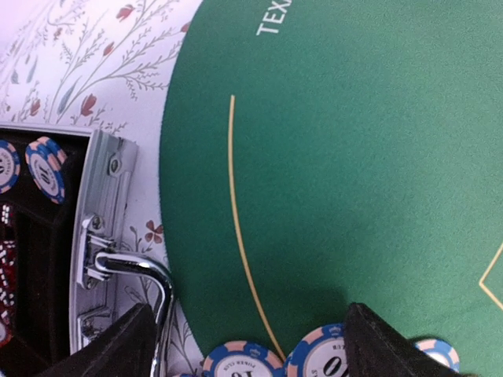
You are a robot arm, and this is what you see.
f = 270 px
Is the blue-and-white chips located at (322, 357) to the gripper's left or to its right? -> right
